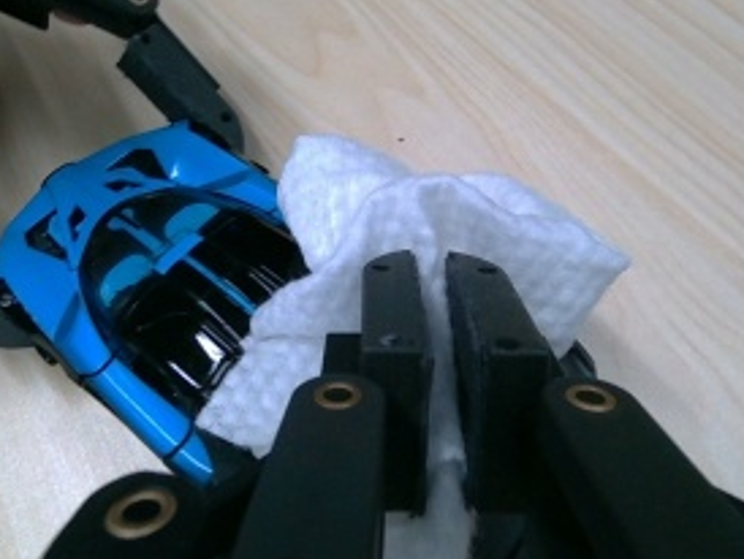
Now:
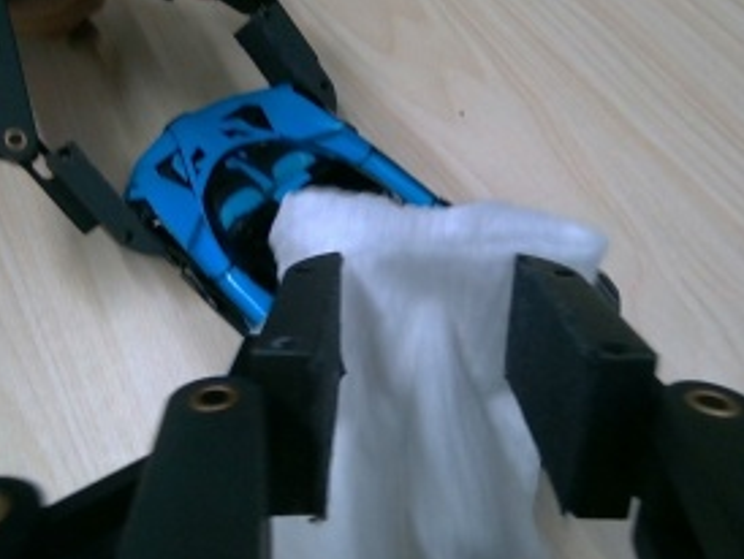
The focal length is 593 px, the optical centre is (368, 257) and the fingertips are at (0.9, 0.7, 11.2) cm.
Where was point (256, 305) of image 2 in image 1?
[139, 408]
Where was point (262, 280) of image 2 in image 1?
[145, 374]
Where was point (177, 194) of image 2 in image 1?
[47, 267]
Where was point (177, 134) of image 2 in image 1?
[54, 191]
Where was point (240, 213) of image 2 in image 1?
[124, 285]
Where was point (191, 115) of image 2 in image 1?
[73, 166]
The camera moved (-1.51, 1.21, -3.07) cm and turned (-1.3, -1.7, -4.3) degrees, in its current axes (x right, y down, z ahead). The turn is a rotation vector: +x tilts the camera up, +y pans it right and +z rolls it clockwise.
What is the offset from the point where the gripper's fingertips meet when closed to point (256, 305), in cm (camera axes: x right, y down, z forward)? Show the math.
Match in image 1: (139, 408)
Lens distortion: small
Without the rotation = (139, 408) rotated by (1.3, 1.7, 4.3) degrees = (150, 376)
Shift in x = 150 - 256 = -106 px
Pixels from centre = 150 - 368 = -218 px
Depth = (focal length · move right - pixels from centre · move ahead) / shift = (593 · (-1.51) - (-218) · (-3.07)) / (-106) = (-895.43 - 669.26) / (-106) = -1564.69 / (-106) = 14.8 cm
Right of the camera = (x - centre x) · depth / focal length = (256 - 368) · 14.8 / 593 = -2.8 cm
Down from the camera = (y - centre y) · depth / focal length = (305 - 257) · 14.8 / 593 = 1.2 cm
From the fingertips = (right, down, depth) - fingertips = (-2.8, 1.2, 14.8) - (0.9, 0.7, 11.2) = (-3.7, 0.5, 3.6) cm
Between the fingers? no
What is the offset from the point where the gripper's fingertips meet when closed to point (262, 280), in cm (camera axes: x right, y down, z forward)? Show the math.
Match in image 1: (145, 374)
Lens distortion: small
Without the rotation = (145, 374) rotated by (1.3, 1.7, 4.3) degrees = (158, 343)
Shift in x = 158 - 262 = -104 px
Pixels from centre = 158 - 368 = -210 px
Depth = (focal length · move right - pixels from centre · move ahead) / shift = (593 · (-1.51) - (-210) · (-3.07)) / (-104) = (-895.43 - 644.7) / (-104) = -1540.13 / (-104) = 14.8 cm
Right of the camera = (x - centre x) · depth / focal length = (262 - 368) · 14.8 / 593 = -2.6 cm
Down from the camera = (y - centre y) · depth / focal length = (280 - 257) · 14.8 / 593 = 0.6 cm
From the fingertips = (right, down, depth) - fingertips = (-2.6, 0.6, 14.8) - (0.9, 0.7, 11.2) = (-3.5, -0.1, 3.6) cm
Between the fingers? no
